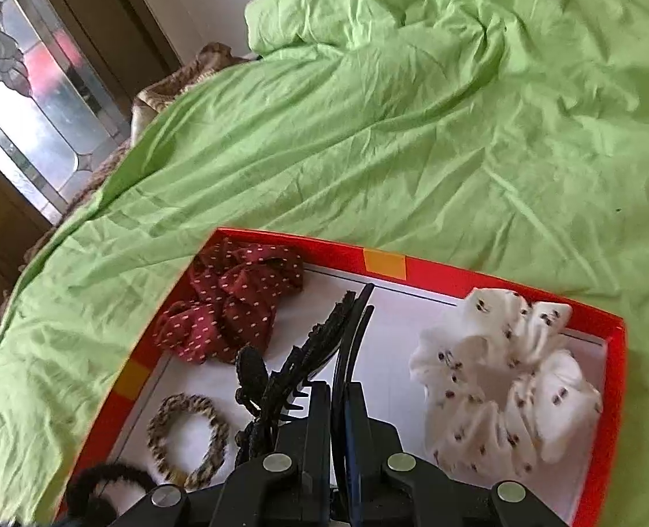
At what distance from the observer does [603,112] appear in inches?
9.40

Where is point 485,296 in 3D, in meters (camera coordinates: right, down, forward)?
(0.069, 0.013, 0.142)

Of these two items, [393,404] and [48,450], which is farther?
[48,450]

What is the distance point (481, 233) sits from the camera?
21.5 cm

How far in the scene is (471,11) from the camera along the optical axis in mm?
282

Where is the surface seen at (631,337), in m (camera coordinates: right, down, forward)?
(0.174, 0.036, 0.142)

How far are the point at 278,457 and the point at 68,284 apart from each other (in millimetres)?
336

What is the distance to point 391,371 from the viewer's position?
0.175 meters

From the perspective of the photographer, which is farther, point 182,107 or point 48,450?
point 182,107

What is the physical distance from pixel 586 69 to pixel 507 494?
36.4 centimetres

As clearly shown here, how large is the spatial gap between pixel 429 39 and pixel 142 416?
0.416 meters

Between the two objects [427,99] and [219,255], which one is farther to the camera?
[427,99]

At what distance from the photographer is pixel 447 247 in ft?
0.708

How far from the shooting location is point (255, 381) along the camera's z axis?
126 mm

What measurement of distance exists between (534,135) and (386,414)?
0.267 metres

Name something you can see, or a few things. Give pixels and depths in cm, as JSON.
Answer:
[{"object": "red tray", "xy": [616, 393], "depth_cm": 11.5}]

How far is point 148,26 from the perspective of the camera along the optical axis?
0.761 meters

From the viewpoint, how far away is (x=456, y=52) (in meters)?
0.295
